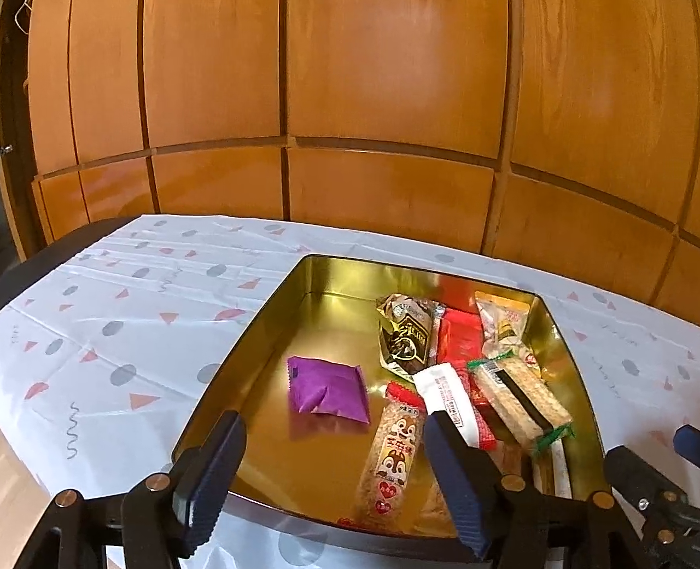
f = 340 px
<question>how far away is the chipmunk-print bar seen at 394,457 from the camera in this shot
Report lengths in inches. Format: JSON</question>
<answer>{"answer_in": 7.5}</answer>
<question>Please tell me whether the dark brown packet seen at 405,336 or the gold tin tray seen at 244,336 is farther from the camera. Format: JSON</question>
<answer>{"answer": "dark brown packet"}</answer>
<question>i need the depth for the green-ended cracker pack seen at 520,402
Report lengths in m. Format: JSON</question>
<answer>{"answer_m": 0.219}</answer>
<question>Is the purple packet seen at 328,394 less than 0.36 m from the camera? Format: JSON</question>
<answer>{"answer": true}</answer>
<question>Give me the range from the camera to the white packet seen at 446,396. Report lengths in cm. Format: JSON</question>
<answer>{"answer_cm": 22.5}</answer>
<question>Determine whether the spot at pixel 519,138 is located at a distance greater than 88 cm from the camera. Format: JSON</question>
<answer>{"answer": false}</answer>
